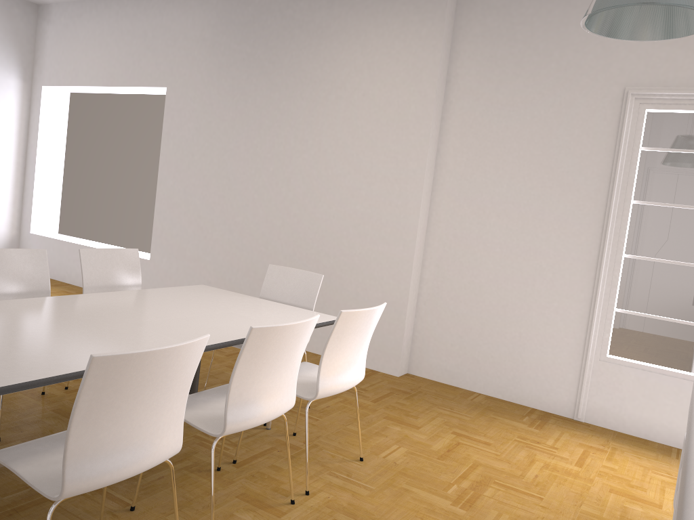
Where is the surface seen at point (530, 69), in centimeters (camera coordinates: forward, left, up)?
(478, -146, 142)

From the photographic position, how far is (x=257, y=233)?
598 cm

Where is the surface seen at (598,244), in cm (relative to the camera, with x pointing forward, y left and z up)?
(452, -189, 3)

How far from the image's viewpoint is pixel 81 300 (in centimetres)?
335

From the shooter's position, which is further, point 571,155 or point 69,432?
point 571,155

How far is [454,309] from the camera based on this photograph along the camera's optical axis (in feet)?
16.8

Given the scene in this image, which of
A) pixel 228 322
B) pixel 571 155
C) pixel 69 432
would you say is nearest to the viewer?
pixel 69 432

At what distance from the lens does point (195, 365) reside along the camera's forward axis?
6.97ft

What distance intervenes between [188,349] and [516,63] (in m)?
3.86

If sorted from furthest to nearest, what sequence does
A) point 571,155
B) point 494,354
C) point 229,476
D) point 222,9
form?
point 222,9 > point 494,354 > point 571,155 > point 229,476

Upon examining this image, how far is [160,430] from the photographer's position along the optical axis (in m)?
2.06

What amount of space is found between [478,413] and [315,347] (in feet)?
5.70

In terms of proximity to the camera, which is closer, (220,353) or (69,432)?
(69,432)

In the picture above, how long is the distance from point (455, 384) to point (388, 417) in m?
1.14

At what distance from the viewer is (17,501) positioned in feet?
8.47

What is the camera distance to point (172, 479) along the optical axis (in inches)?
87.6

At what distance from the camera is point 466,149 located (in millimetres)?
5051

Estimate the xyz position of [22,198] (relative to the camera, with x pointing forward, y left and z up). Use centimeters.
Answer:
(804, 434, 66)

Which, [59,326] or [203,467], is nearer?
[59,326]

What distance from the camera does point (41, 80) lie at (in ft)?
25.7

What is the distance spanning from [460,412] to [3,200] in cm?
655

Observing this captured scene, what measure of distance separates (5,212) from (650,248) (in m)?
7.56

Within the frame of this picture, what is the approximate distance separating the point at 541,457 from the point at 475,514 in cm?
102
